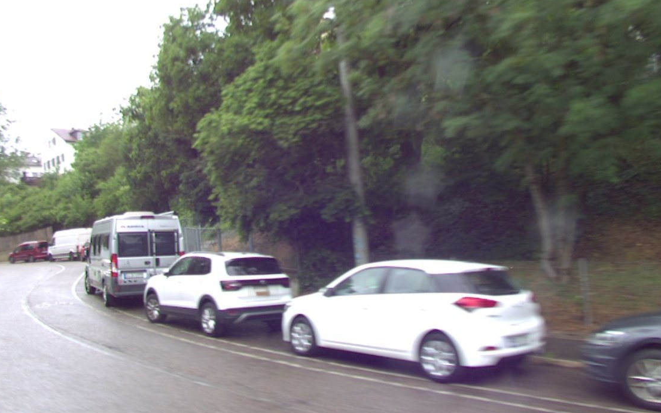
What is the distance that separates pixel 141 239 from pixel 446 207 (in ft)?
33.4

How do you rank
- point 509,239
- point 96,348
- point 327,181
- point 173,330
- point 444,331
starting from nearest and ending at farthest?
point 444,331, point 96,348, point 173,330, point 327,181, point 509,239

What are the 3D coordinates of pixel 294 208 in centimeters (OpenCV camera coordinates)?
(-86, 5, 1376)

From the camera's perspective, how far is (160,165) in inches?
1286

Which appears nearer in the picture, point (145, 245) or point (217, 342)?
point (217, 342)

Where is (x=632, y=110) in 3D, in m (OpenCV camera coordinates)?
(4.41, -1.34, 9.11)

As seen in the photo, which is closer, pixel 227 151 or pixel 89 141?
pixel 227 151

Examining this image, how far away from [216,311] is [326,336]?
3022 mm

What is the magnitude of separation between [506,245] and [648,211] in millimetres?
4038

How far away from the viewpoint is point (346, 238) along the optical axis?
15538 mm

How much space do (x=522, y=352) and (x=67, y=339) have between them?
807cm

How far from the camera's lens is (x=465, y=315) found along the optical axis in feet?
23.1

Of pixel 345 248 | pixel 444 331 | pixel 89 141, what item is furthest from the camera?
pixel 89 141

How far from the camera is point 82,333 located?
1169cm

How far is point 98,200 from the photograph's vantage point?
57739 millimetres

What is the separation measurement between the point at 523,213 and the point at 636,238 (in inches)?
151

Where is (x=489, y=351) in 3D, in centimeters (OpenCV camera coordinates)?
(183, 164, 691)

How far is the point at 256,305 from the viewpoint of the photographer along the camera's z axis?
10939mm

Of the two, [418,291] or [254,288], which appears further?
[254,288]

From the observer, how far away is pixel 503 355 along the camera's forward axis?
7.04m

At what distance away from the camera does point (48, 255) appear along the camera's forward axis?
51.3m

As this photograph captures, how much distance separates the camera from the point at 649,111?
831 cm

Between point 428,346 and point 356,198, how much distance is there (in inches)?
252
